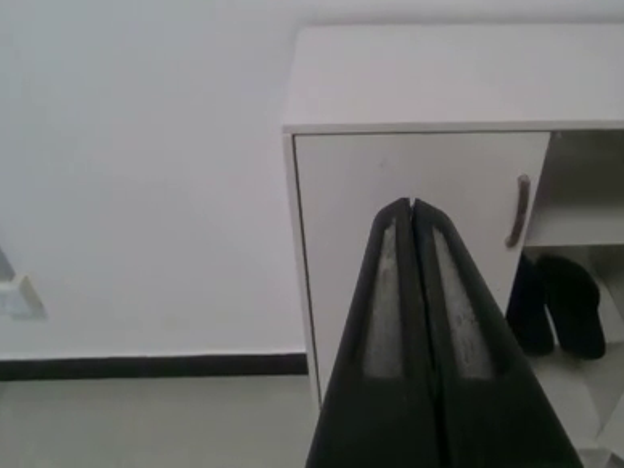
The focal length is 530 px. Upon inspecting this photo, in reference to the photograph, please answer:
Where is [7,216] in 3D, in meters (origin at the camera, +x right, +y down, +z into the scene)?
(-0.435, -0.025, 0.806)

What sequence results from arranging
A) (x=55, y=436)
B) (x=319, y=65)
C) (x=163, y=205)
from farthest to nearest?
(x=55, y=436) → (x=163, y=205) → (x=319, y=65)

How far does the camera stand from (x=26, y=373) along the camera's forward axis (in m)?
1.044

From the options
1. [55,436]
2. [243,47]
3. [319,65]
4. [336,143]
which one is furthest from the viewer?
[55,436]

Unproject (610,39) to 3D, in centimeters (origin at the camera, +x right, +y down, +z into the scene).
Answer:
(32.3, -21.1, 53.7)

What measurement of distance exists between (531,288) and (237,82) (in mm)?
490

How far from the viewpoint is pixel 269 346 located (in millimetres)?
984

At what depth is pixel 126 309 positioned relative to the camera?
931mm

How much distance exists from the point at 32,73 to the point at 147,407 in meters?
0.613

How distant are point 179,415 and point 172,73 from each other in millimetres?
622

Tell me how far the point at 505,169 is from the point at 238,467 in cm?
71.4

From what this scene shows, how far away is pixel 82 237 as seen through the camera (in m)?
0.826

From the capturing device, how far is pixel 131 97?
67.5cm

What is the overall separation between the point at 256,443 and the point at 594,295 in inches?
24.11

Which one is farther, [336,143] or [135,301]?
[135,301]

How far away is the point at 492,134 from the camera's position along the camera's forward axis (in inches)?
16.04

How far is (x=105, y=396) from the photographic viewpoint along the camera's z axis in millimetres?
1024

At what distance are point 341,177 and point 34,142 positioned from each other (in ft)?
1.589

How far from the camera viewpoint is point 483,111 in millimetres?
412

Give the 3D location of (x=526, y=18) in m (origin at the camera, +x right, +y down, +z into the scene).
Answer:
(0.247, -0.248, 0.582)

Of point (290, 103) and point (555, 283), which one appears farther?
point (555, 283)

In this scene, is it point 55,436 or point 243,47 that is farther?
point 55,436

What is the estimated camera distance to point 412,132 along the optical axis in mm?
410
